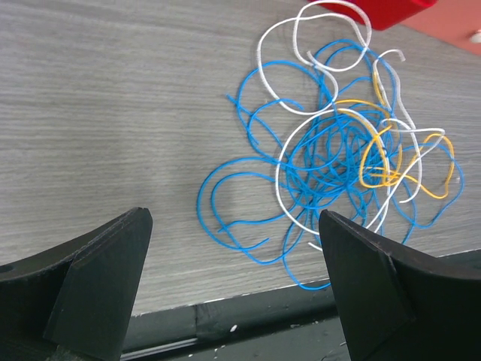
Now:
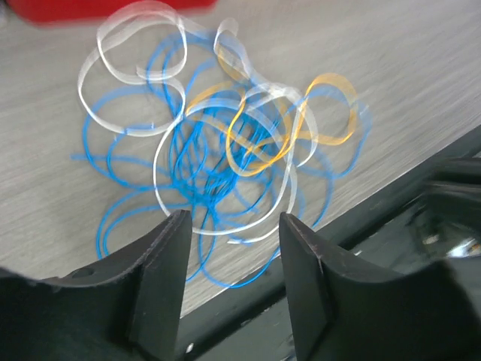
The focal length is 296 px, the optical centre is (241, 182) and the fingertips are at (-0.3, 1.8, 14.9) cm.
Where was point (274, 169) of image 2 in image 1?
[374, 195]
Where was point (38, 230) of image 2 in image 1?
[169, 151]
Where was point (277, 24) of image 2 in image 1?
[424, 69]
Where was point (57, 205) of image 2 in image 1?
[194, 136]
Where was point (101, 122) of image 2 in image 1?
[264, 80]
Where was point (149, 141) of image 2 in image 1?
[291, 117]
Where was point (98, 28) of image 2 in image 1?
out of view
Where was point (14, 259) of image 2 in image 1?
[138, 167]
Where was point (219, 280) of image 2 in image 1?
[293, 275]
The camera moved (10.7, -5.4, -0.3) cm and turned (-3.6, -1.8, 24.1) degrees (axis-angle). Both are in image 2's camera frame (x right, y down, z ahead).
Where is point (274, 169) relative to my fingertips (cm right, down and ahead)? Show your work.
In image 1: (374, 195)
Lens distortion: small
With the camera's turn undone = (374, 195) rotated by (3.6, 1.8, -24.1) degrees = (375, 118)
Shift in x = 375 - 274 = 101 px
Pixels from centre = 375 - 241 = 134 px
Depth = (focal length * move right - pixels from centre * move ahead) / shift = (296 * 10.7 - 134 * (-0.3)) / 101 = (3167.2 - (-40.2)) / 101 = 3207.4 / 101 = 31.8 cm
Right of the camera = (x - centre x) * depth / focal length = (274 - 241) * 31.8 / 296 = 3.5 cm
Down from the camera = (y - centre y) * depth / focal length = (169 - 182) * 31.8 / 296 = -1.4 cm
From the fingertips = (right, down, depth) - fingertips = (3.5, -1.4, 31.8) - (-0.3, 1.8, 14.9) = (3.8, -3.2, 16.9) cm
Would closing now pinch that exact spot? no
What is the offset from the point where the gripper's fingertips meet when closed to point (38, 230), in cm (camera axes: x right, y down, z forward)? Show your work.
In image 1: (169, 151)
Lens distortion: small
With the camera's turn undone = (169, 151) rotated by (3.6, 1.8, -24.1) degrees = (168, 163)
Shift in x = 168 - 38 = 130 px
Pixels from centre = 168 - 241 = -73 px
Depth = (focal length * move right - pixels from centre * move ahead) / shift = (296 * 10.7 - (-73) * (-0.3)) / 130 = (3167.2 - 21.9) / 130 = 3145.3 / 130 = 24.2 cm
Right of the camera: about -16.8 cm
Down from the camera: about 4.0 cm
From the fingertips = (right, down, depth) - fingertips = (-16.8, 4.0, 24.2) - (-0.3, 1.8, 14.9) = (-16.5, 2.2, 9.3) cm
Would closing now pinch that exact spot? no
